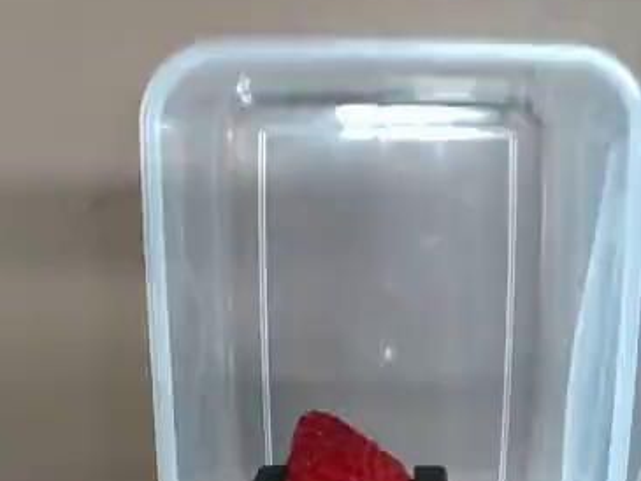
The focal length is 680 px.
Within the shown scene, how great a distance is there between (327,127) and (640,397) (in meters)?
0.15

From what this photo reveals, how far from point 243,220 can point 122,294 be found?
50mm

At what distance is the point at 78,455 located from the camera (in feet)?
0.84

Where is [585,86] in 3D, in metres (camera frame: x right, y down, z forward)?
(0.074, -0.043, 0.183)

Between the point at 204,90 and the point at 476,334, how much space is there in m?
0.12

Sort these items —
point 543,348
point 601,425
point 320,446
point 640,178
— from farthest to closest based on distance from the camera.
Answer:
1. point 543,348
2. point 601,425
3. point 640,178
4. point 320,446

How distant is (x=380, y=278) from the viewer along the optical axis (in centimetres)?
24.0

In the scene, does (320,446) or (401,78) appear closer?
(320,446)

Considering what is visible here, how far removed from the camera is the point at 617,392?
0.21m

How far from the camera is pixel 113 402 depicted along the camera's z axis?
0.25 metres

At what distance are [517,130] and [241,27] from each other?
99 mm

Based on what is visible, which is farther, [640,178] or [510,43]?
[510,43]

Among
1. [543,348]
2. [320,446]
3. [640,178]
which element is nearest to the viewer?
[320,446]

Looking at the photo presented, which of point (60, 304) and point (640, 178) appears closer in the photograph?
point (640, 178)

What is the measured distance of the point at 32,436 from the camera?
25.5 cm

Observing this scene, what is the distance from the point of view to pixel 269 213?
23.9 cm

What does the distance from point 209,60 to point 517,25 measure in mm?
111

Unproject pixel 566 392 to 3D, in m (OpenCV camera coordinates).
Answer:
(0.087, 0.054, 0.231)

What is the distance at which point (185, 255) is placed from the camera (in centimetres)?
23.0

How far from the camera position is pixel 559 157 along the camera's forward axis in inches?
8.90

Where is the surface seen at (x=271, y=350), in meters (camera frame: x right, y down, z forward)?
(-0.017, 0.039, 0.246)

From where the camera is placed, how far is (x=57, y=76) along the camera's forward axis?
236 millimetres

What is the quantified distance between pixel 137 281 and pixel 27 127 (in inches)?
2.47
